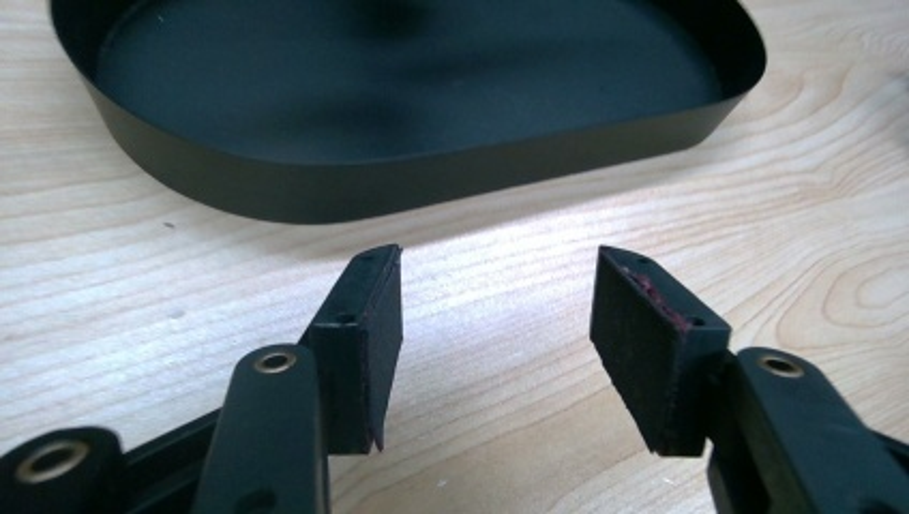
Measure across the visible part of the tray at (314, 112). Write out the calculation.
Physical size ~ 22.9 cm
Edge pixels: (101, 111), (727, 111)
Size in the image = 727 - 101 = 626 px
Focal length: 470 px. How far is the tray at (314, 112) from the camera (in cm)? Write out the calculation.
Distance from the camera = focal length * physical size / size in the image = 470 * 22.9 / 626 = 17.2 cm
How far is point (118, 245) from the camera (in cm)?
13.6
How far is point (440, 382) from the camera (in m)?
0.136
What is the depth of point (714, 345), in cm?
7.0
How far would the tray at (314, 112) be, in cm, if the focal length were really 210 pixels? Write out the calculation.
Distance from the camera = focal length * physical size / size in the image = 210 * 22.9 / 626 = 7.7 cm
